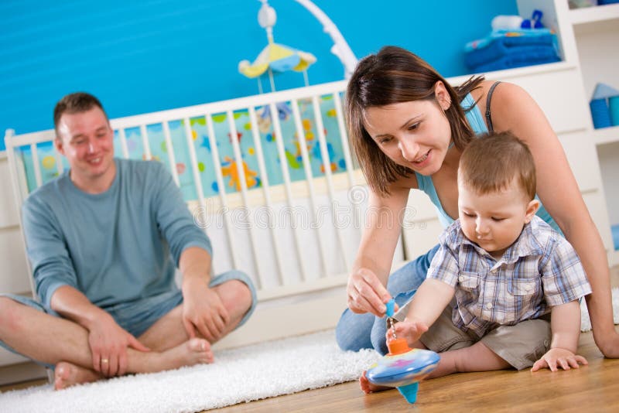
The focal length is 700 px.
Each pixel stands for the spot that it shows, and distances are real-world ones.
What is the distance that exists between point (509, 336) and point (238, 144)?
1.34m

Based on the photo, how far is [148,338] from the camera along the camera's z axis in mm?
1927

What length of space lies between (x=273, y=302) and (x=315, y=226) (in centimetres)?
27

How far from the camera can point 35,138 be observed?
2.16 meters

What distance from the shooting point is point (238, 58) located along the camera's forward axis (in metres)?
2.74

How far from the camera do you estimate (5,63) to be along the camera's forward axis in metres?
2.71

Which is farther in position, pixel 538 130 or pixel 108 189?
pixel 108 189

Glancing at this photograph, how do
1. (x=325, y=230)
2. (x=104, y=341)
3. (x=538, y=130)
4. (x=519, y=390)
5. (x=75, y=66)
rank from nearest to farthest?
(x=519, y=390)
(x=538, y=130)
(x=104, y=341)
(x=325, y=230)
(x=75, y=66)

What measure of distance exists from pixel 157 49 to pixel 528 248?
6.63ft

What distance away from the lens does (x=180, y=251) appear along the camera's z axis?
199 cm

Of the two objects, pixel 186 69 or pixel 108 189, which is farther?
pixel 186 69

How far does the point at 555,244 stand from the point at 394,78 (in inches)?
13.9

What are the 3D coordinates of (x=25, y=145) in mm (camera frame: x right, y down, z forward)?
(-880, -190, 2174)

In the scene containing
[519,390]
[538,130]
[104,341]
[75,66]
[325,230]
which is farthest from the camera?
[75,66]

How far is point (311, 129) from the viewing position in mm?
2318

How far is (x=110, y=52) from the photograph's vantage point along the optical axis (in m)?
2.72

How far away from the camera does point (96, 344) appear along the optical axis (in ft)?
5.84

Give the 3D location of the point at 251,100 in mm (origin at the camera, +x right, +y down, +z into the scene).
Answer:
(-181, -331, 2203)

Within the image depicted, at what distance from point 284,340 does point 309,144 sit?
25.6 inches

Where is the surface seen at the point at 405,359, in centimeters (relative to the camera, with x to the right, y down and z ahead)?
(12, 20, 91)

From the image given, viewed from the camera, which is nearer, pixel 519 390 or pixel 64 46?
pixel 519 390

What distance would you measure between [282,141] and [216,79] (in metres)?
0.67

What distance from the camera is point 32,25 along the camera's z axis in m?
2.71
